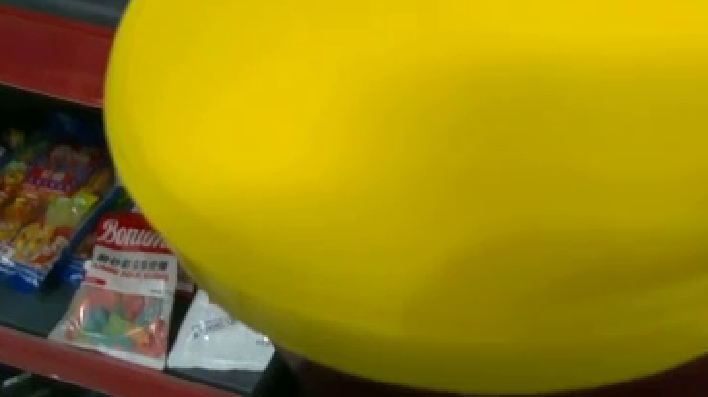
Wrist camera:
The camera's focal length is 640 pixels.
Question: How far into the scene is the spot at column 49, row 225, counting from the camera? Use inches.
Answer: 30.4in

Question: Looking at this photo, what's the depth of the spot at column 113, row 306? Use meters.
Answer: 0.702m

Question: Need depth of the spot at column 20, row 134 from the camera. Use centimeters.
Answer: 89.8cm

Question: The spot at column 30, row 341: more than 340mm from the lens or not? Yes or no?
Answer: yes

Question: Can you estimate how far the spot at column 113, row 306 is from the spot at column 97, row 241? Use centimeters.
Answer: 8.4cm

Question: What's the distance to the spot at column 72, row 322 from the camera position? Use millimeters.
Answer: 704mm

